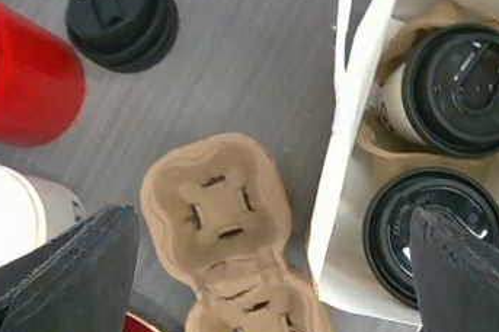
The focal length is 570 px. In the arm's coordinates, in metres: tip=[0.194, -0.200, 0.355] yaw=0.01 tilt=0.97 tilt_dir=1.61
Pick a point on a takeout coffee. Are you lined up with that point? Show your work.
Takeout coffee: at (460, 98)
Where the gripper would land if lowered straight down: (291, 206)
Offset right in the picture ≈ 0.108 m
Offset up in the picture ≈ 0.068 m
Picture right, in the arm's axes = (cos(yaw), sin(yaw)) = (cos(0.01), sin(0.01)) = (1.000, 0.010)
Picture up, in the arm's axes = (-sin(yaw), cos(yaw)) = (-0.010, 1.000)
Move = offset right * picture right + offset up * picture up = 0.108 * (1.000, 0.010) + 0.068 * (-0.010, 1.000) = (0.107, 0.069) m
Goal = tip + move = (0.194, -0.200) + (0.107, 0.069) = (0.301, -0.131) m
Distance to move = sqrt(0.107^2 + 0.069^2) = 0.127 m
Lined up (within 0.02 m)? 0.127 >= 0.02, so no
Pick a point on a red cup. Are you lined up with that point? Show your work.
Red cup: at (29, 98)
Where the gripper would land if lowered straight down: (291, 206)
Offset right in the picture ≈ -0.187 m
Offset up in the picture ≈ 0.077 m
Picture right, in the arm's axes = (cos(yaw), sin(yaw)) = (cos(0.01), sin(0.01)) = (1.000, 0.010)
Picture up, in the arm's axes = (-sin(yaw), cos(yaw)) = (-0.010, 1.000)
Move = offset right * picture right + offset up * picture up = -0.187 * (1.000, 0.010) + 0.077 * (-0.010, 1.000) = (-0.188, 0.075) m
Goal = tip + move = (0.194, -0.200) + (-0.188, 0.075) = (0.006, -0.125) m
Distance to move = sqrt((-0.188)^2 + 0.075^2) = 0.202 m
Lined up (within 0.02 m)? 0.202 >= 0.02, so no
